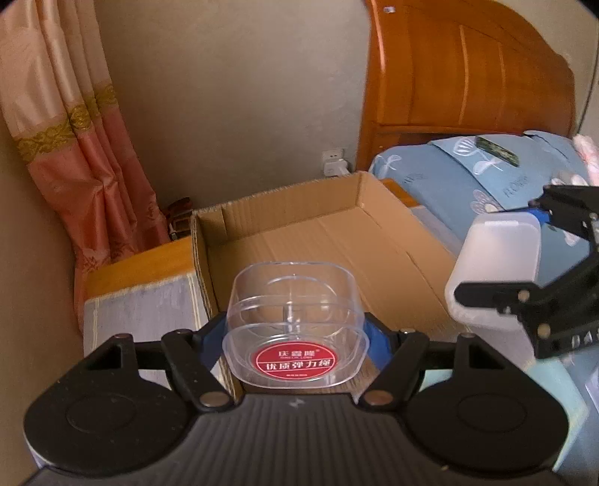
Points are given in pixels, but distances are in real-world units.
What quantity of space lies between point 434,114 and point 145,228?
0.936m

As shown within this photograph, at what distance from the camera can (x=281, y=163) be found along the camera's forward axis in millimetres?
953

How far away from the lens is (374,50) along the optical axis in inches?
23.92

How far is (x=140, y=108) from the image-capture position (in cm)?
63.2

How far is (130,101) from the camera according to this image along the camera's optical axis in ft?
1.982

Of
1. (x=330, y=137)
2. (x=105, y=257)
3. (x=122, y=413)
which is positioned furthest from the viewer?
(x=330, y=137)

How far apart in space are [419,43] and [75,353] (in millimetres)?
1214

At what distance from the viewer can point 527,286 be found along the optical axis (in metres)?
0.108

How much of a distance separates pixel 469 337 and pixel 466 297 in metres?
0.069

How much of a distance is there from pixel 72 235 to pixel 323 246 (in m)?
0.591

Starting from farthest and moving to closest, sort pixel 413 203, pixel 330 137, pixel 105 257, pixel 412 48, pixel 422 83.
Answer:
pixel 330 137
pixel 422 83
pixel 412 48
pixel 105 257
pixel 413 203

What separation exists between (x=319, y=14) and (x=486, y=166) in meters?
0.660

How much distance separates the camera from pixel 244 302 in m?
0.124

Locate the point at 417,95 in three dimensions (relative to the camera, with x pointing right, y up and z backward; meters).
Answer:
(0.368, 0.468, -0.688)

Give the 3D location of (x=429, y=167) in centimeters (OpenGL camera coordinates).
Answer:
(38.9, 24.4, -72.0)

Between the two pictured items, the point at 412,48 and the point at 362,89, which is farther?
the point at 362,89

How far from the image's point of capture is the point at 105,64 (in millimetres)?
385

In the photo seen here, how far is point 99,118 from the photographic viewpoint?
419mm

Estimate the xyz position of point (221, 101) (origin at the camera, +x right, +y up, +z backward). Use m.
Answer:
(-0.221, 0.443, -0.720)

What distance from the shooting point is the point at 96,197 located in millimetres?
471

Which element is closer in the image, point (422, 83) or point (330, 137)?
point (422, 83)

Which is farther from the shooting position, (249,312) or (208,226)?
(208,226)

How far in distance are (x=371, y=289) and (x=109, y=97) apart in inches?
24.95
